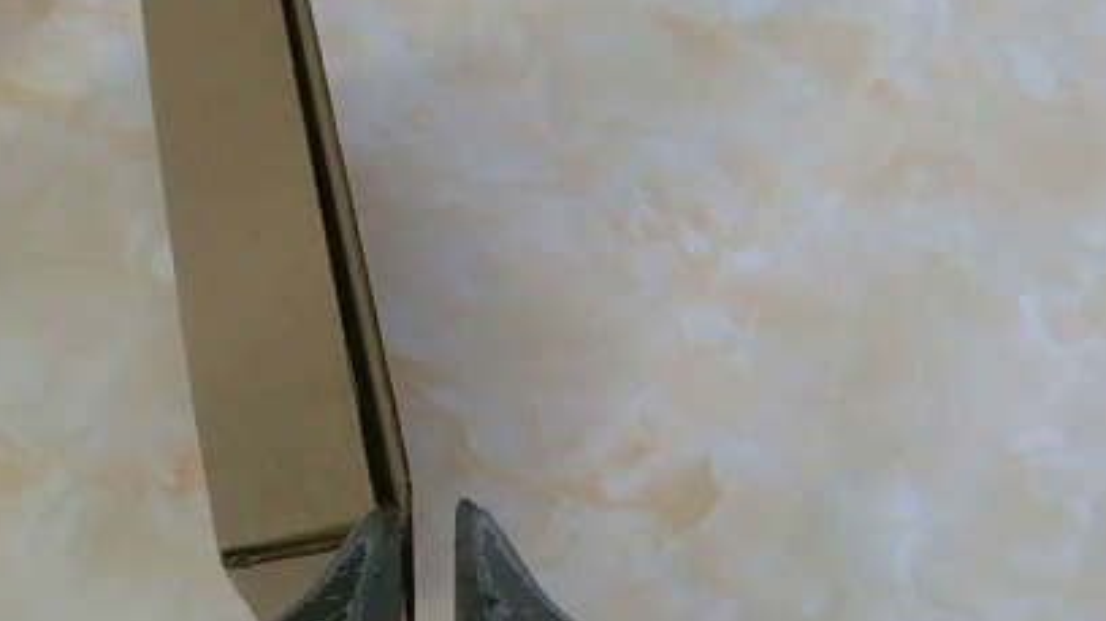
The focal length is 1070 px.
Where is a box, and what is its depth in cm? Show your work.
Location: (283, 340)
Edge pixels: (167, 205), (346, 174)
Span in the image = √((346 − 167)² + (205 − 174)²) = 182 px
Physical span ≈ 3.0 cm
Distance = focal length × physical span ÷ span in the image = 1070 × 3.0 ÷ 182 = 17.6 cm
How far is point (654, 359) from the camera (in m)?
0.261
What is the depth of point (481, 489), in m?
0.247
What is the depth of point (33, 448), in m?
0.243
